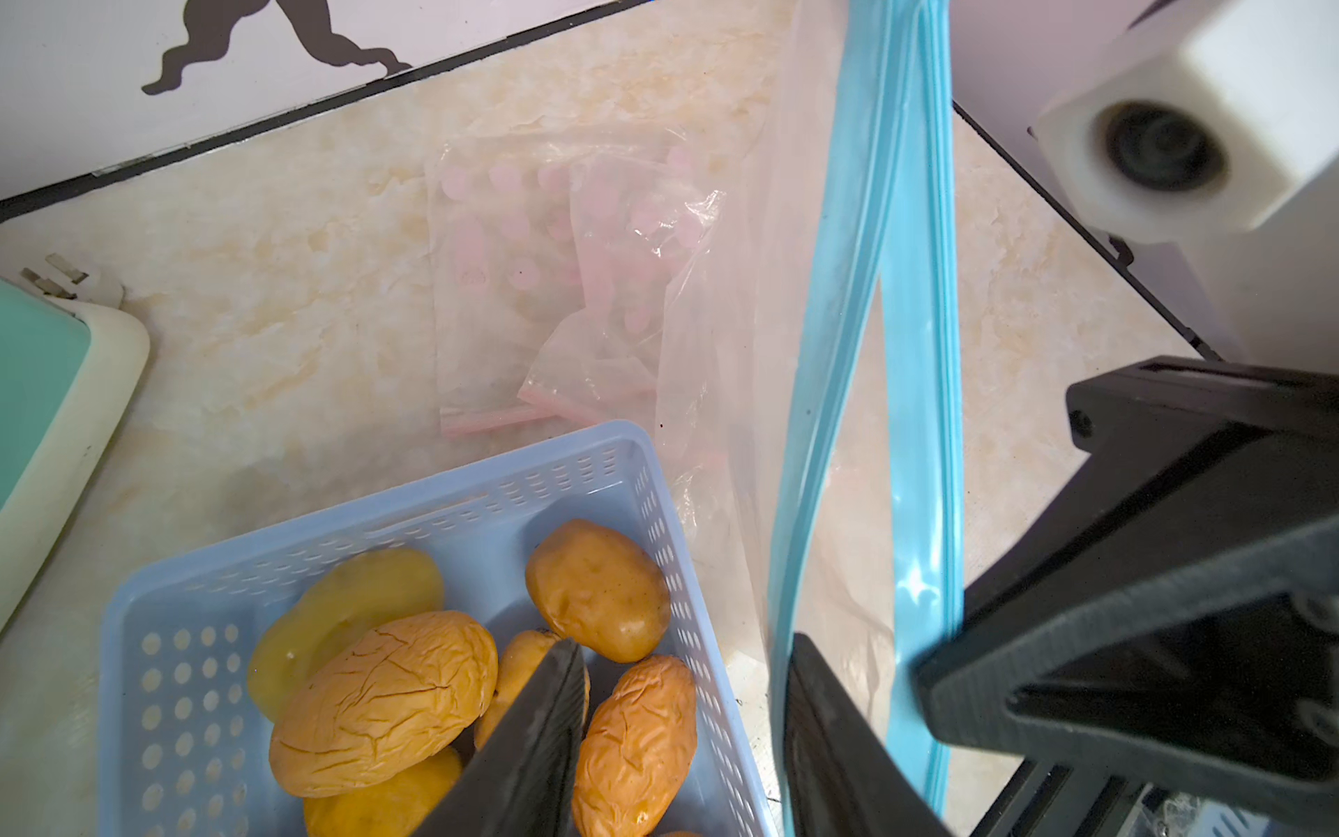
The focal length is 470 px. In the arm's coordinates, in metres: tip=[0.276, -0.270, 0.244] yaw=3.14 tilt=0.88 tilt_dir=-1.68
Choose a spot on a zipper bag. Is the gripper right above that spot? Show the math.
Zipper bag: pixel (919, 377)
Going straight down, the gripper lands at: (635, 634)
Error right in the image ≈ 0.045 m
Error up in the image ≈ 0.049 m
Image right, in the arm's axes = (cos(yaw), sin(yaw)) = (cos(3.14), sin(3.14)) = (-1.000, 0.002)
Image up, in the arm's axes = (-sin(yaw), cos(yaw)) = (-0.002, -1.000)
Move = error right * image right + error up * image up = 0.045 * (-1.000, 0.002) + 0.049 * (-0.002, -1.000) = (-0.045, -0.049) m
New position = tip + move = (0.276, -0.270) + (-0.045, -0.049) = (0.231, -0.319) m
Length of the move = sqrt((-0.045)^2 + (-0.049)^2) = 0.067 m
Lined up (within 0.02 m)? 0.067 >= 0.02, so no
